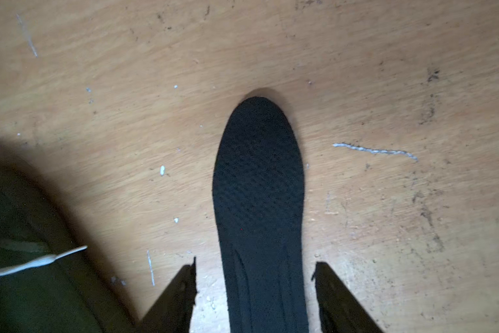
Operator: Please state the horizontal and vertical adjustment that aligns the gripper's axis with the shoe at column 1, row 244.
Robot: 195 mm left, then 50 mm down.
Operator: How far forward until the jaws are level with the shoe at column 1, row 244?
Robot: 59 mm.
